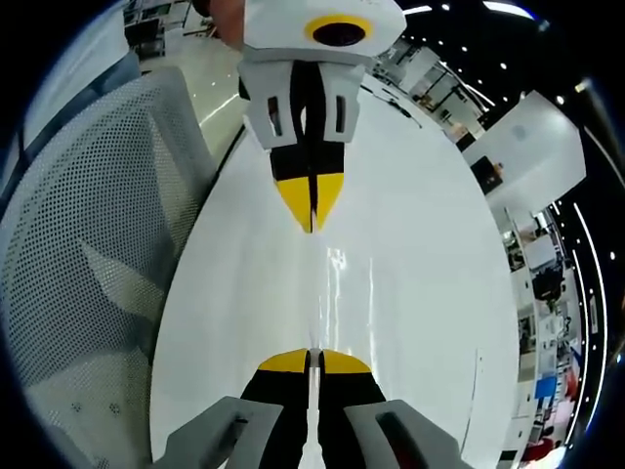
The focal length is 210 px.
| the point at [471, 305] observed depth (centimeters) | 36.5 |
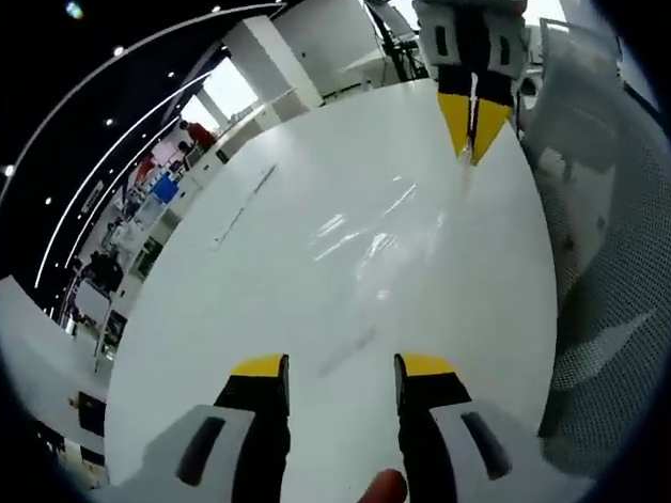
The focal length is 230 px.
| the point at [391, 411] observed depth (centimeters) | 14.7 |
